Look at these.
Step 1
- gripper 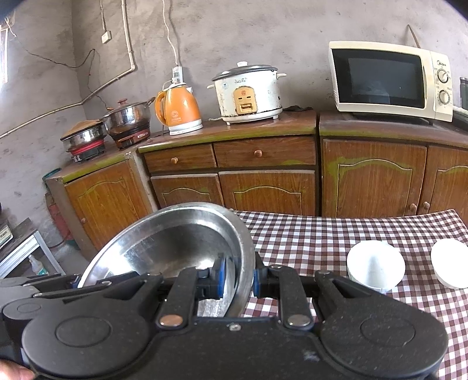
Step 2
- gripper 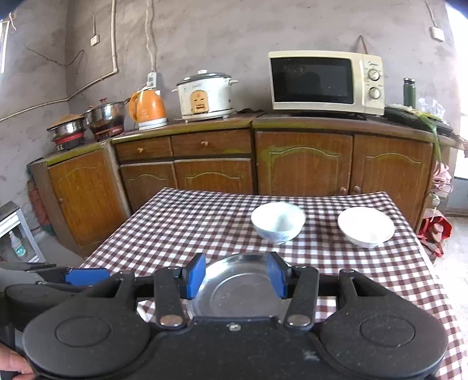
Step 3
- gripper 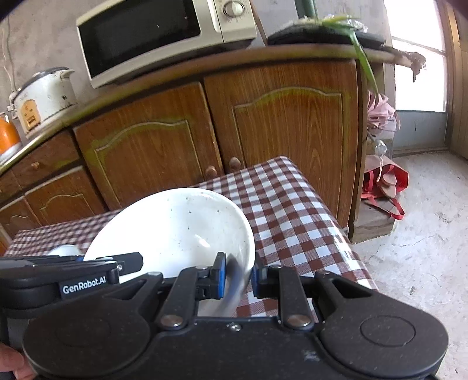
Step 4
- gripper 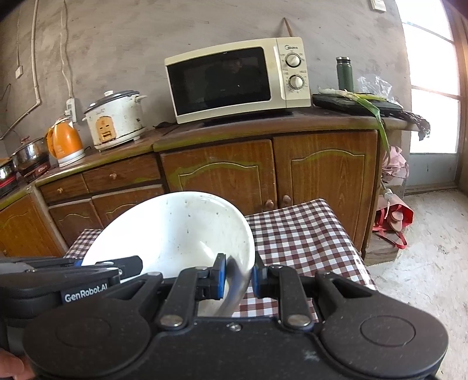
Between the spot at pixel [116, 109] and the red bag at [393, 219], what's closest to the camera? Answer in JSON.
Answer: {"answer": "spot at pixel [116, 109]"}
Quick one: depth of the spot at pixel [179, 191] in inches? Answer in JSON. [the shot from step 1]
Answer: {"answer_in": 37.7}
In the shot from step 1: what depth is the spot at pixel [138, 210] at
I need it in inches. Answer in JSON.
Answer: {"answer_in": 40.3}
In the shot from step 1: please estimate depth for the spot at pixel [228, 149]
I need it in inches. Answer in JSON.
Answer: {"answer_in": 30.4}
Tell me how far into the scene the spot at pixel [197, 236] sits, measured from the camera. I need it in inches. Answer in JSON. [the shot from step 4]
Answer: {"answer_in": 7.1}
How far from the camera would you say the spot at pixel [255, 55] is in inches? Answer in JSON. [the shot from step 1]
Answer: {"answer_in": 37.4}
